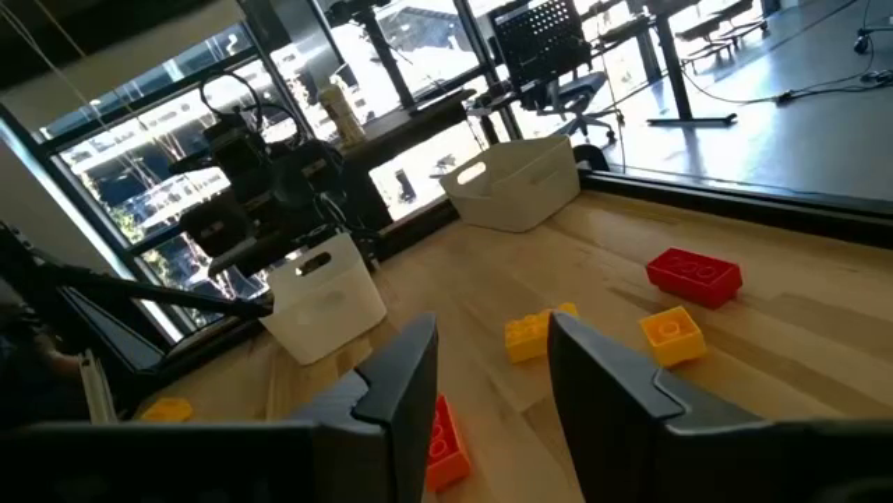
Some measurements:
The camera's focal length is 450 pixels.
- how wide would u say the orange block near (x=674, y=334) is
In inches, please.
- 1.3 inches
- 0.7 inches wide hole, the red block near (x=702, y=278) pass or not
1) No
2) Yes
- 1) No
